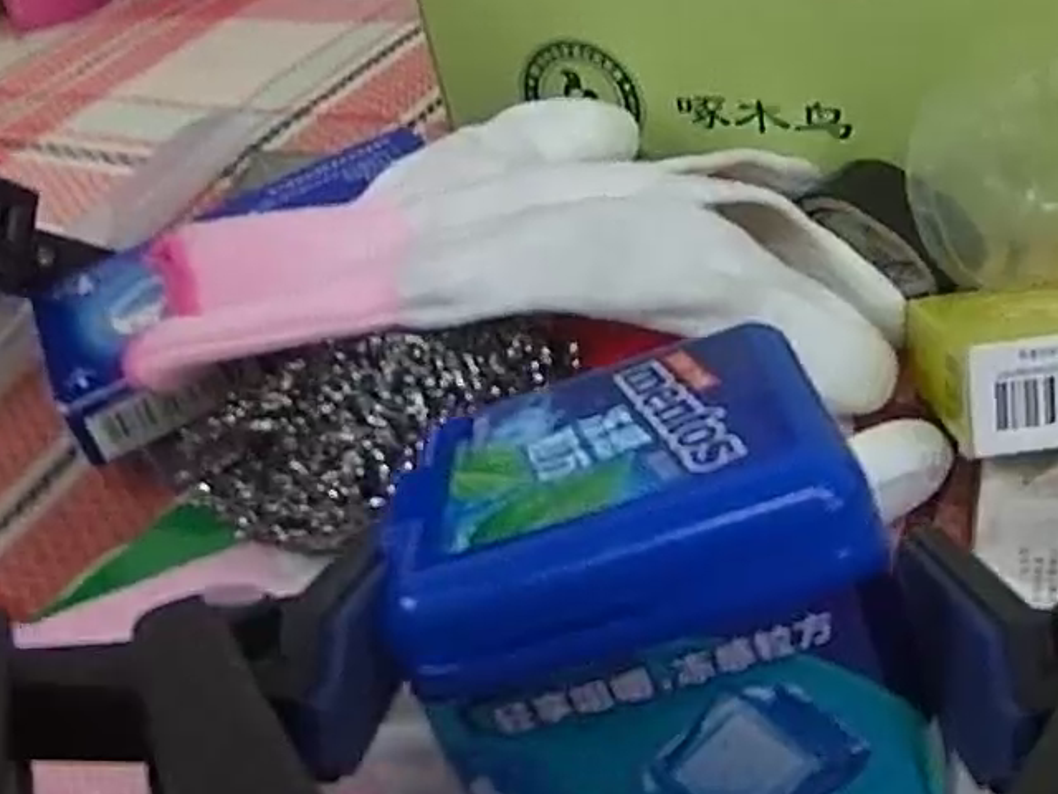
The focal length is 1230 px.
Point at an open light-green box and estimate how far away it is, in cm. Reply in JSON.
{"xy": [987, 2], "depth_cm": 27.4}
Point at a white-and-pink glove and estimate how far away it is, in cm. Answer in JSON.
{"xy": [590, 234], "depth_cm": 23.0}
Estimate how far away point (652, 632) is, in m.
0.112
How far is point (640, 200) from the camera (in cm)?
24.4
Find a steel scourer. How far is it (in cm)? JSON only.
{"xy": [359, 416], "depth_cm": 20.9}
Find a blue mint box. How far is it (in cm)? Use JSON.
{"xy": [640, 498], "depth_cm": 11.7}
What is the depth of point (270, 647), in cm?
9.8
